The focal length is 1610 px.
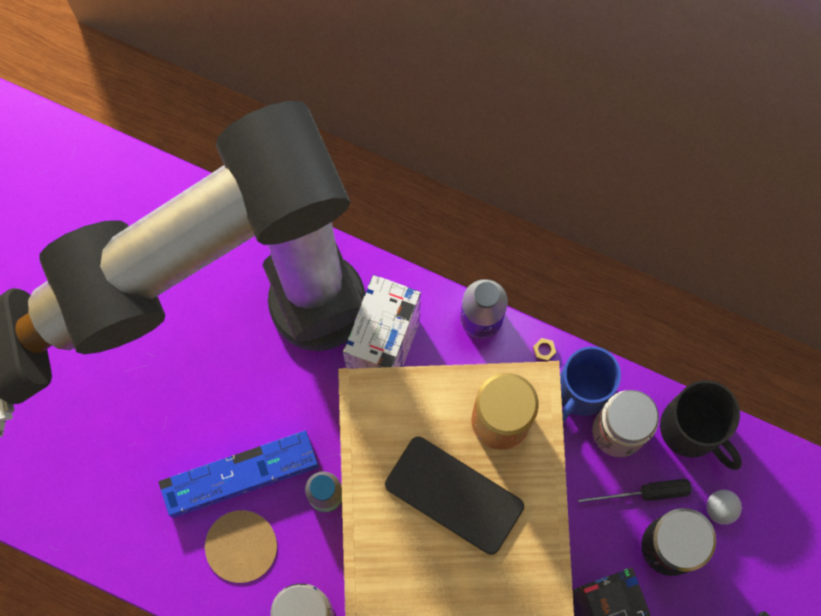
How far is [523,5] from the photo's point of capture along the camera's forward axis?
2.027 m

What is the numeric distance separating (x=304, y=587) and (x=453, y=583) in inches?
8.39

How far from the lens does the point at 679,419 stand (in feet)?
6.653

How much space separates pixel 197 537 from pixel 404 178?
1.079 m

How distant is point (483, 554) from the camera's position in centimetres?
175.8

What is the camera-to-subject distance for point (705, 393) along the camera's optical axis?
1.997m

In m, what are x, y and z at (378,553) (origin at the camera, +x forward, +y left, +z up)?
(1.758, 0.035, -0.268)

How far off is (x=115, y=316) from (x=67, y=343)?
91 millimetres

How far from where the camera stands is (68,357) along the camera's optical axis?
2.048m

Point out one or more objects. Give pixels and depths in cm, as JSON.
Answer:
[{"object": "box", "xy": [383, 326], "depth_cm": 188.6}, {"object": "ball", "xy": [723, 506], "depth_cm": 196.6}]

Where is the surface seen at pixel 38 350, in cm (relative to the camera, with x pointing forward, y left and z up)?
(164.2, 38.1, -4.3)

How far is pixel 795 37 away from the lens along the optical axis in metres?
1.784

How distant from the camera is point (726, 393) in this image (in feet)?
6.365

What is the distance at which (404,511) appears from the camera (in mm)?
1768

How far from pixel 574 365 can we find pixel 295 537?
0.413 meters

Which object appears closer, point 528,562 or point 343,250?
point 528,562

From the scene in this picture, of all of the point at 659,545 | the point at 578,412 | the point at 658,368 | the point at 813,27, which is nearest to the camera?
the point at 813,27

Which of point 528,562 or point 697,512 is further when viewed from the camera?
point 697,512
